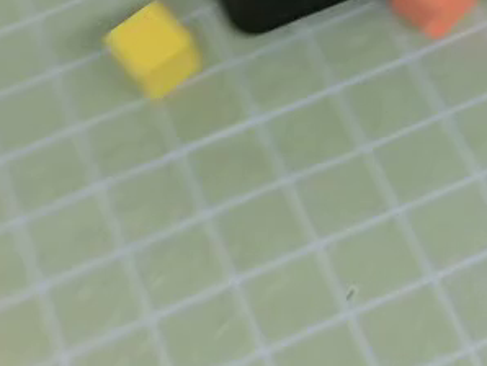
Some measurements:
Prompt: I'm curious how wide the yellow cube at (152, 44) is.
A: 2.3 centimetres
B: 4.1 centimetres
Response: B: 4.1 centimetres

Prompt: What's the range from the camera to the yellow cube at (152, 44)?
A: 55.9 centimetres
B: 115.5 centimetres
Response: A: 55.9 centimetres

